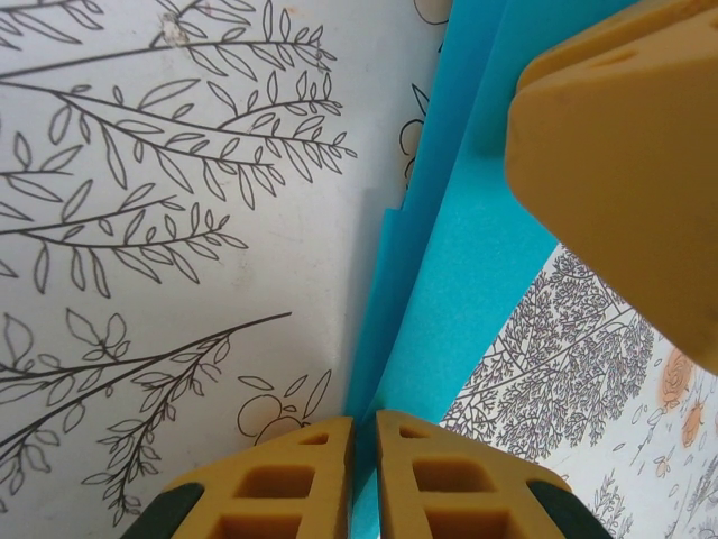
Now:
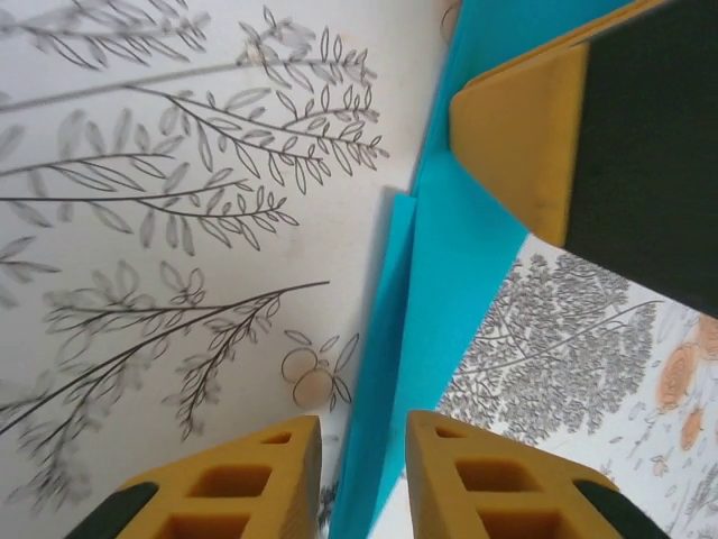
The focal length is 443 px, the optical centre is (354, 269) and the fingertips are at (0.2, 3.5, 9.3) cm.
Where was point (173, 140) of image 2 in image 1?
[68, 151]
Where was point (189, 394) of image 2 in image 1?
[118, 469]
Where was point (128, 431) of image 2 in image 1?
[37, 527]
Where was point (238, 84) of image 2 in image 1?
[154, 74]
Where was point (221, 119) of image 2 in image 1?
[134, 120]
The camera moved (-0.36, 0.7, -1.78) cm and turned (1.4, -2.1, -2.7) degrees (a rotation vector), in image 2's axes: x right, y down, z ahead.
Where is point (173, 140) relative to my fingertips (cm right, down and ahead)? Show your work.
Same point in image 1: (68, 151)
Lens distortion: small
Corrected for the turn = (68, 151) rotated by (-1.4, 2.1, 2.7) degrees = (98, 152)
Parallax in x = 98 - 173 = -75 px
Pixels from centre = 98 - 354 = -256 px
Depth = (focal length × move right - pixels from centre × move ahead) / parallax = (443 × (-0.36) - (-256) × (-1.78)) / (-75) = (-159.48 - 455.68) / (-75) = -615.16 / (-75) = 8.2 cm
Right of the camera = (x - centre x) × depth / focal length = (173 - 354) × 8.2 / 443 = -3.4 cm
Down from the camera = (y - centre y) × depth / focal length = (140 - 269) × 8.2 / 443 = -2.4 cm
From the fingertips = (right, down, depth) - fingertips = (-3.4, -2.4, 8.2) - (0.2, 3.5, 9.3) = (-3.6, -5.9, -1.1) cm
Between the fingers? no
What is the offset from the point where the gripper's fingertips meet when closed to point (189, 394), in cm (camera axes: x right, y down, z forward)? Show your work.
Same point in image 1: (118, 469)
Lens distortion: small
Corrected for the turn = (118, 469) rotated by (-1.4, 2.1, 2.7) degrees = (127, 467)
Parallax in y = 467 - 394 = 73 px
Pixels from centre = 467 - 269 = 198 px
Depth = (focal length × move down - pixels from centre × move ahead) / parallax = (443 × 0.7 - 198 × (-1.78)) / 73 = (310.1 - (-352.44)) / 73 = 662.54 / 73 = 9.1 cm
Right of the camera = (x - centre x) × depth / focal length = (189 - 354) × 9.1 / 443 = -3.4 cm
Down from the camera = (y - centre y) × depth / focal length = (394 - 269) × 9.1 / 443 = 2.6 cm
From the fingertips = (right, down, depth) - fingertips = (-3.4, 2.6, 9.1) - (0.2, 3.5, 9.3) = (-3.6, -0.9, -0.2) cm
Between the fingers? maybe
